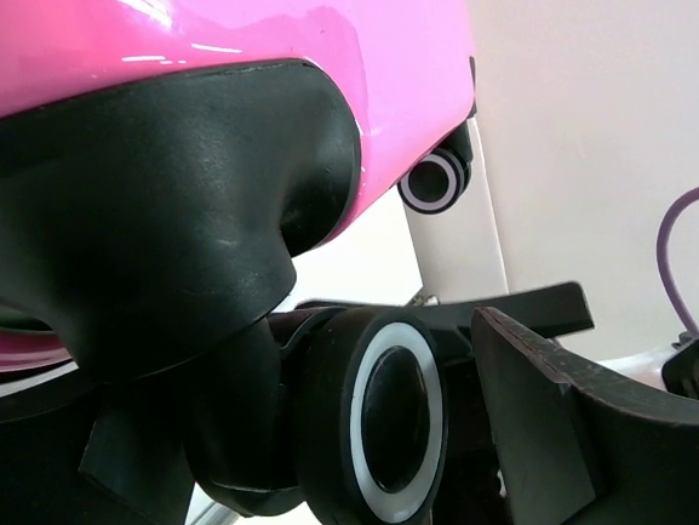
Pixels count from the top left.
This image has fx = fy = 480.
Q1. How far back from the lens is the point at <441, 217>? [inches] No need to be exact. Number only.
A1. 33

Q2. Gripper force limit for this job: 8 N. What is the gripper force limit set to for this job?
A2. 8 N

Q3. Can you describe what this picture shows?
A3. A close-up of a glossy pink object with black fittings and black wheels with pale rings, with dark gripper parts at the edge and a pale surface behind.

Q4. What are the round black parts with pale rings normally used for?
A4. Rolling something along the floor

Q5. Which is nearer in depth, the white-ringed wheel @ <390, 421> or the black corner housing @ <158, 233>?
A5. black corner housing

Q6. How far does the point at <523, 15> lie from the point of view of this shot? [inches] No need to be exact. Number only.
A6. 28

